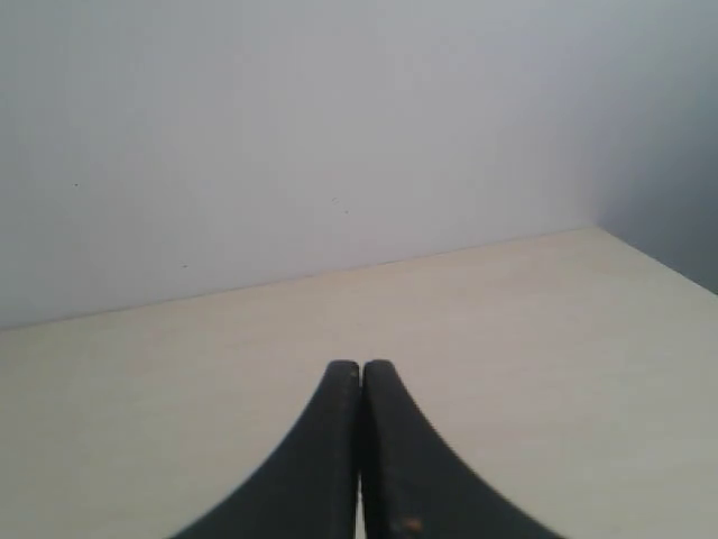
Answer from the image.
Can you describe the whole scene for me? A dark two-fingered gripper reaches in from the bottom of the view over a plain, pale beige surface. Behind it is a blank greyish wall with a few tiny dark specks, and a darker side wall stands at the right. There are no objects lying on the surface.
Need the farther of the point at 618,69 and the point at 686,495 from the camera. The point at 618,69 is the more distant one.
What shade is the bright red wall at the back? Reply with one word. Grey
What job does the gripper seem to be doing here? No clear task can be seen, since the gripper is just pointed at an empty surface with nothing to pick up.
